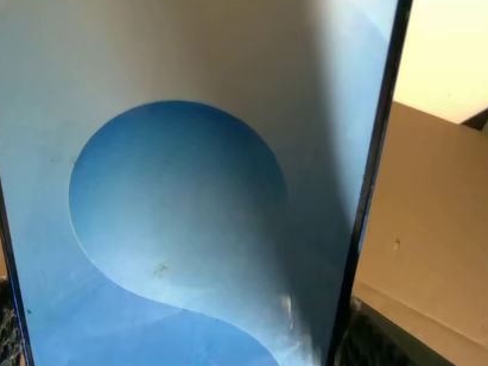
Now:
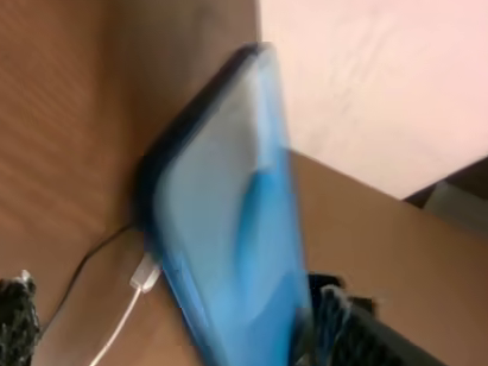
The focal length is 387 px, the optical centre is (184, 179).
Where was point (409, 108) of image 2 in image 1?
[476, 13]
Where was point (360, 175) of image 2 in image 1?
[412, 99]
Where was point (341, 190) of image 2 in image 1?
[391, 117]
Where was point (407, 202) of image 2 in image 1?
[468, 126]
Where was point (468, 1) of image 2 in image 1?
out of view
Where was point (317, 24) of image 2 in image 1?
out of view
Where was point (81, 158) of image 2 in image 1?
hidden
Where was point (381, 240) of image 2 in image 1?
[437, 167]
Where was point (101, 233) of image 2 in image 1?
hidden
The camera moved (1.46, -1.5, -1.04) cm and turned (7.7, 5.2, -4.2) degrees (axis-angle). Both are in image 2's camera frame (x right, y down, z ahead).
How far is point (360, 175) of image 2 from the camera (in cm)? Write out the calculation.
In image 1: (412, 99)
Lens distortion: small
Without the rotation = (412, 99) rotated by (-7.7, -5.2, 4.2) degrees = (367, 169)
Parallax in x = 367 - 360 = 7 px, too small to triangulate
Depth: about 90.2 cm
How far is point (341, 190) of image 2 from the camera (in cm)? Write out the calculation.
In image 1: (391, 117)
Lens distortion: small
Without the rotation = (391, 117) rotated by (-7.7, -5.2, 4.2) degrees = (348, 184)
Parallax in x = 348 - 341 = 7 px, too small to triangulate
Depth: about 93.0 cm
